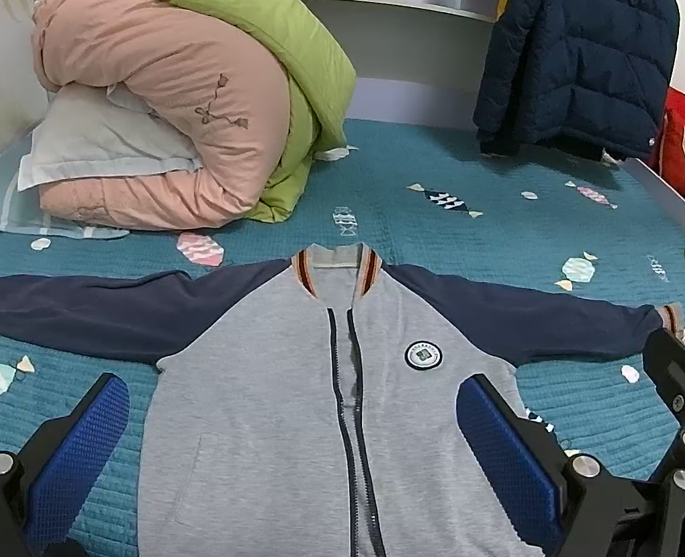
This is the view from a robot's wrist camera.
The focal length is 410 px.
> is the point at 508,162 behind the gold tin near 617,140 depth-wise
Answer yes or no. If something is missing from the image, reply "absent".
absent
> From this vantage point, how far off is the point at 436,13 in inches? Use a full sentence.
The point at 436,13 sits 40.8 in from the camera.
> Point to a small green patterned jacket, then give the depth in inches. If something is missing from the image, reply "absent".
absent
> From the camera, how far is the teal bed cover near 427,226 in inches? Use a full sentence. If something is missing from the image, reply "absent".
The camera is separated from the teal bed cover near 427,226 by 32.0 in.
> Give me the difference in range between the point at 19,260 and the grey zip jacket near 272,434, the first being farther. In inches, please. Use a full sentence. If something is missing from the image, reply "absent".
The distance from the camera to the point at 19,260 exceeds that to the grey zip jacket near 272,434 by 5.8 in.
